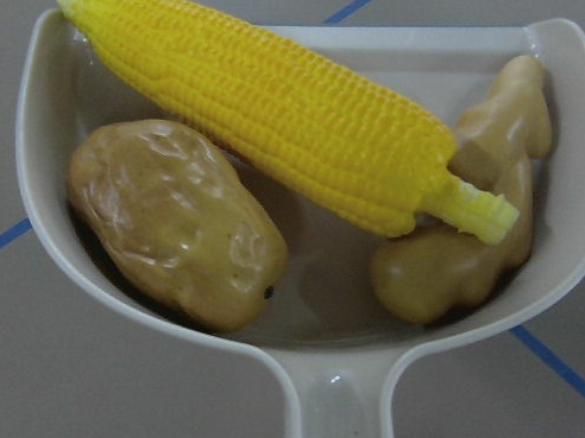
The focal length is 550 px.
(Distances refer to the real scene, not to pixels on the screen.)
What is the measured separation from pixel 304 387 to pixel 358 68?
157 millimetres

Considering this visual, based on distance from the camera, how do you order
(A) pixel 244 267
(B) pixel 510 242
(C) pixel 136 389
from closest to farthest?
1. (A) pixel 244 267
2. (B) pixel 510 242
3. (C) pixel 136 389

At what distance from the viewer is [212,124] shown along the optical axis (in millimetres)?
201

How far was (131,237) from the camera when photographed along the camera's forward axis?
17.4cm

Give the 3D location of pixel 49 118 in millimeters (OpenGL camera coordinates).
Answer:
(-91, 38, -211)

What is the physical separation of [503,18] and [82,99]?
450 mm

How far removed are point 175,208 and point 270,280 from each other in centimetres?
3.8

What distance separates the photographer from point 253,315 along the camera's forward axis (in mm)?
179

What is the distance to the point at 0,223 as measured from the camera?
41.3cm

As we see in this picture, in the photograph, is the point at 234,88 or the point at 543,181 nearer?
the point at 234,88

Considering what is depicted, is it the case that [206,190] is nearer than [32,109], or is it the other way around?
[206,190]

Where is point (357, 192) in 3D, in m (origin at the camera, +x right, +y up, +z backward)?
(0.022, 0.009, -0.186)

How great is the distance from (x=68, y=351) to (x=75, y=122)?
20.4 centimetres

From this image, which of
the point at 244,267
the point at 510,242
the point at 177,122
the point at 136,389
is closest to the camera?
the point at 244,267

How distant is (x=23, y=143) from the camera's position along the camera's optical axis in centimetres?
19.0

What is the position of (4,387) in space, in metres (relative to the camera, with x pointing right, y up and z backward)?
(-0.187, -0.110, -0.357)

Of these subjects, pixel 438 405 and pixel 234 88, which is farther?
pixel 438 405

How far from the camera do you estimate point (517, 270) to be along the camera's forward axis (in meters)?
0.201

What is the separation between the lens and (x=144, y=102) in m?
0.226

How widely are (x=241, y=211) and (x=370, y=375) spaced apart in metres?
0.065

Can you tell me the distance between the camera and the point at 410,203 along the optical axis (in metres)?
0.184

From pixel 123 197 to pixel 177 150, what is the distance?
2.4cm

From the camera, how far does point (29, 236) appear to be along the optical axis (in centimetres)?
41.0
